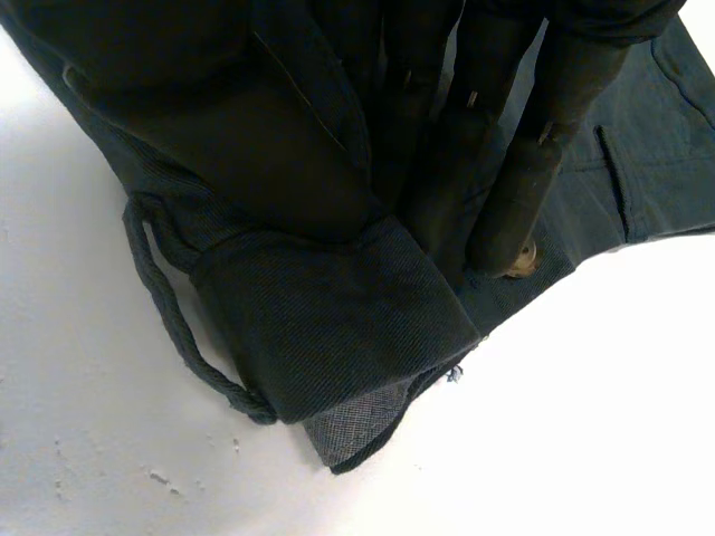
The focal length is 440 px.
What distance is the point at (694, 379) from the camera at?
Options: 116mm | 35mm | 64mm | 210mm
210mm
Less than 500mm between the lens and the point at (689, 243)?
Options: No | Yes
Yes
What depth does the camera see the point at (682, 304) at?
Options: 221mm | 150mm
221mm
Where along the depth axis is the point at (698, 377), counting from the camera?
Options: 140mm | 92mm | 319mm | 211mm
211mm
